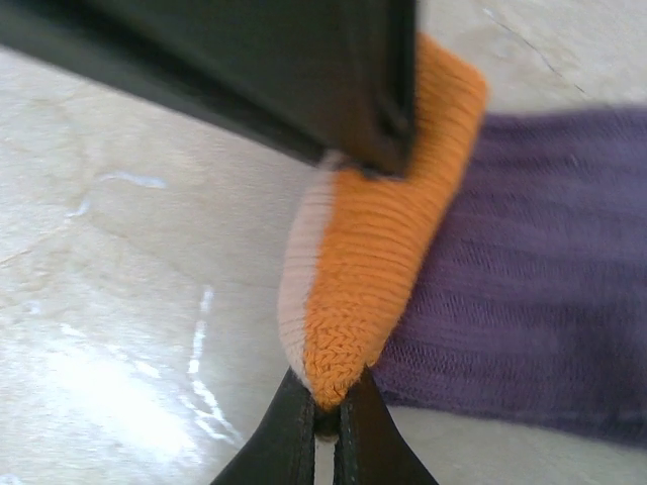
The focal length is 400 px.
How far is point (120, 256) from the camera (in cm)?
11.2
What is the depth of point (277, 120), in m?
0.065
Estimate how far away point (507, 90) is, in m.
0.123
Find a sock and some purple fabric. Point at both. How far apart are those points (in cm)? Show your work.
Sock: at (362, 231), depth: about 8.0 cm
Purple fabric: at (522, 328), depth: about 9.9 cm
Difference in the image plane: about 4.8 cm
Depth difference = 9.9 - 8.0 = 1.9 cm
Distance = sqrt(difference in the image plane^2 + depth difference^2) = sqrt(4.8^2 + 1.9^2) = 5.2 cm
